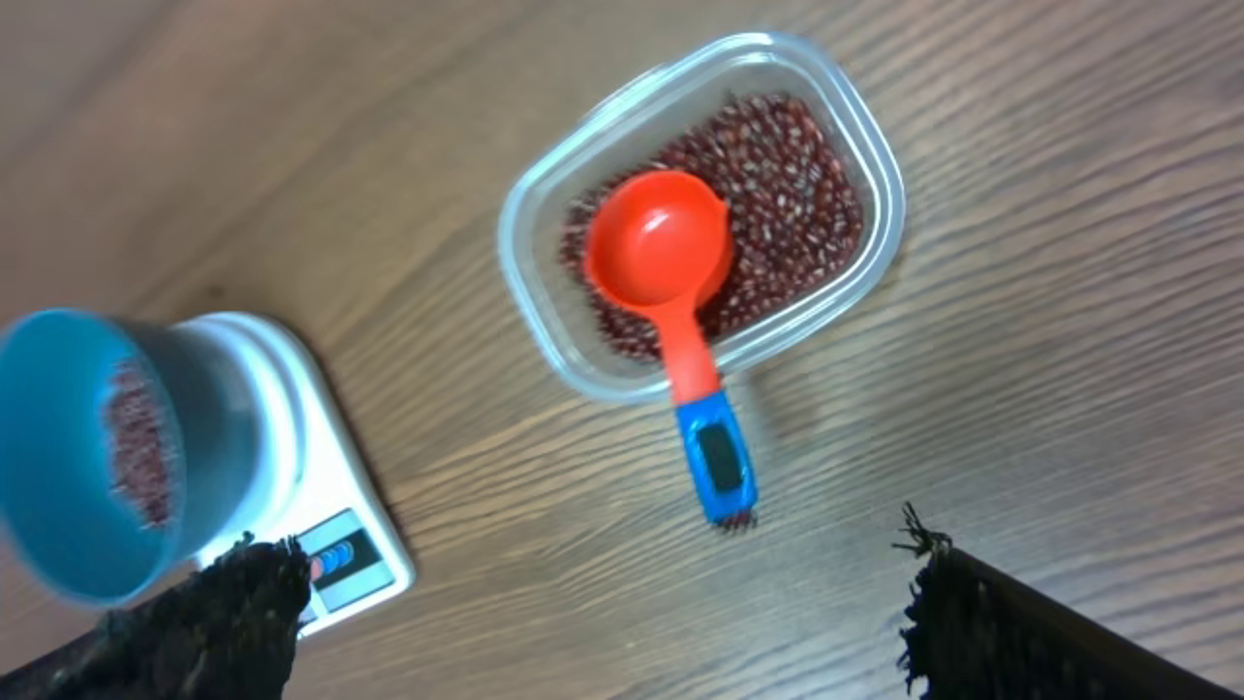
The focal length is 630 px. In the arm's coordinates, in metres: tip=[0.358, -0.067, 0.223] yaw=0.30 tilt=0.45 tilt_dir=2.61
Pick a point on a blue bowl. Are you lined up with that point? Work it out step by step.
Blue bowl: pixel (88, 547)
Spot straight below the gripper: (764, 371)
Gap right in the image ≈ -0.395 m
Gap up in the image ≈ -0.117 m
Image right, in the arm's axes = (cos(yaw), sin(yaw)) = (cos(0.30), sin(0.30)) = (0.955, 0.296)
Image up, in the arm's axes = (-sin(yaw), cos(yaw)) = (-0.296, 0.955)
Move = gap right × image right + gap up × image up = -0.395 × (0.955, 0.296) + (-0.117) × (-0.296, 0.955) = (-0.343, -0.229) m
New position = tip + move = (0.358, -0.067) + (-0.343, -0.229) = (0.015, -0.296) m
Length of the move = √((-0.343)² + (-0.229)²) = 0.412 m
Lined up (within 0.02 m)? 0.412 ≥ 0.02, so no
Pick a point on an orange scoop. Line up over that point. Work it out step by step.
Orange scoop: pixel (657, 234)
Spot straight below the gripper: (764, 371)
Gap right in the image ≈ -0.047 m
Gap up in the image ≈ 0.067 m
Image right, in the arm's axes = (cos(yaw), sin(yaw)) = (cos(0.30), sin(0.30)) = (0.955, 0.296)
Image up, in the arm's axes = (-sin(yaw), cos(yaw)) = (-0.296, 0.955)
Move = gap right × image right + gap up × image up = -0.047 × (0.955, 0.296) + 0.067 × (-0.296, 0.955) = (-0.065, 0.050) m
New position = tip + move = (0.358, -0.067) + (-0.065, 0.050) = (0.293, -0.017) m
Length of the move = √((-0.065)² + 0.050²) = 0.082 m
Lined up before the move (within 0.02 m)? 0.082 ≥ 0.02, so no
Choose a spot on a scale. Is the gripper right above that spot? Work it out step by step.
Scale: pixel (308, 502)
Spot straight below the gripper: (764, 371)
Gap right in the image ≈ -0.278 m
Gap up in the image ≈ -0.093 m
Image right, in the arm's axes = (cos(yaw), sin(yaw)) = (cos(0.30), sin(0.30)) = (0.955, 0.296)
Image up, in the arm's axes = (-sin(yaw), cos(yaw)) = (-0.296, 0.955)
Move = gap right × image right + gap up × image up = -0.278 × (0.955, 0.296) + (-0.093) × (-0.296, 0.955) = (-0.238, -0.171) m
New position = tip + move = (0.358, -0.067) + (-0.238, -0.171) = (0.120, -0.238) m
Length of the move = √((-0.238)² + (-0.171)²) = 0.293 m
Lined up (within 0.02 m)? 0.293 ≥ 0.02, so no
